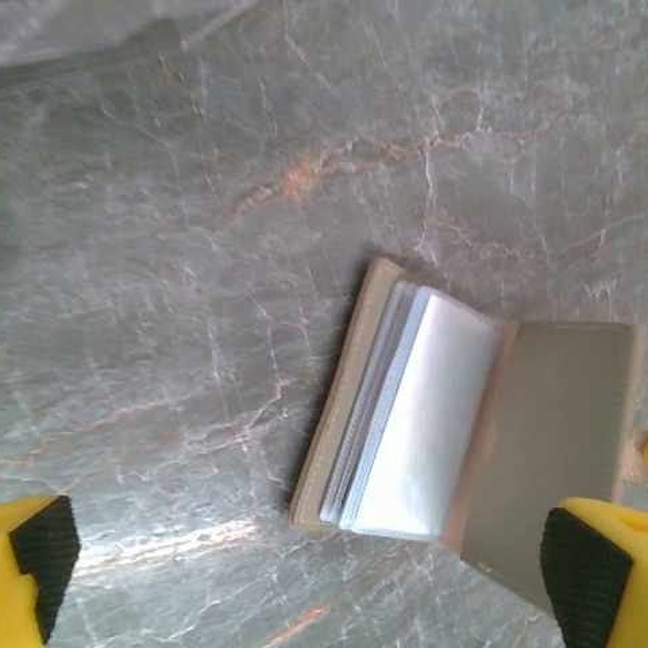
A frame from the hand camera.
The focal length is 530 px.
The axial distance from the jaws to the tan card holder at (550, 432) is 9.4 cm.
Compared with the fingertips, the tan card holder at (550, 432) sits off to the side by 9.1 cm to the right.
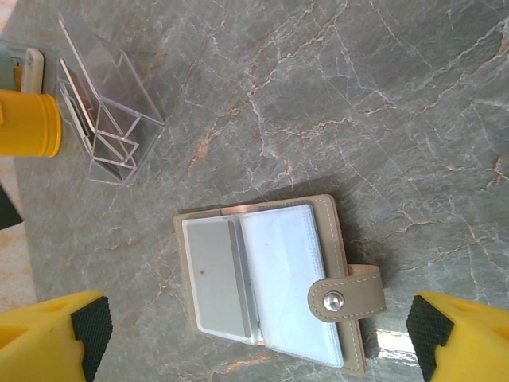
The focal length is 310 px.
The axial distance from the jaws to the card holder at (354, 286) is 4.7 cm.
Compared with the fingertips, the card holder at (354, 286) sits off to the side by 4.7 cm to the right.
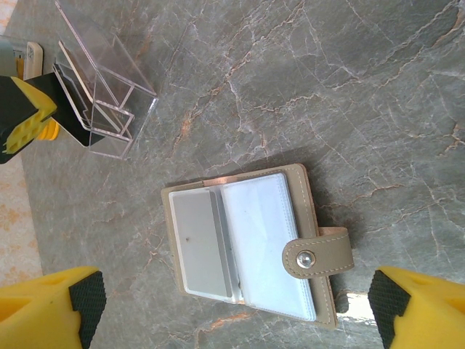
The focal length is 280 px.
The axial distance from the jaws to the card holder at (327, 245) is 5.3 cm.
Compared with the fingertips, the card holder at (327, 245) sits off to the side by 5.0 cm to the right.
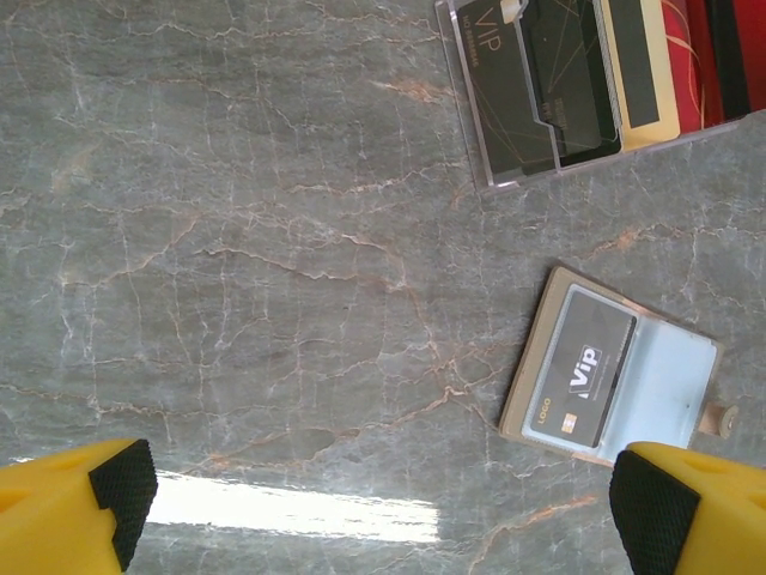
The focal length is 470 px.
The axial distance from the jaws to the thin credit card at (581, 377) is 16.2 cm.
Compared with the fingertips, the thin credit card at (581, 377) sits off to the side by 11.8 cm to the right.
